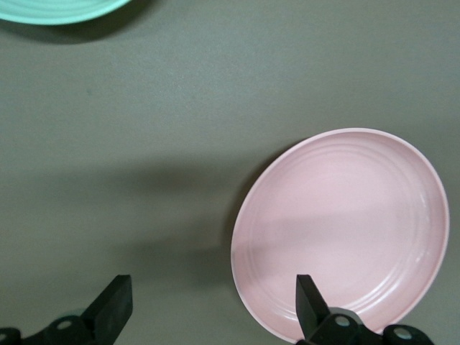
If this photo were printed across a two-page spread, which page would the green bowl at column 42, row 12 be on, right or left?
A. right
B. left
B.
A puck slides from the green bowl at column 42, row 12 horizontally toward the left border of the image. Will it go over the image's central vertical line?
A. yes
B. no
B.
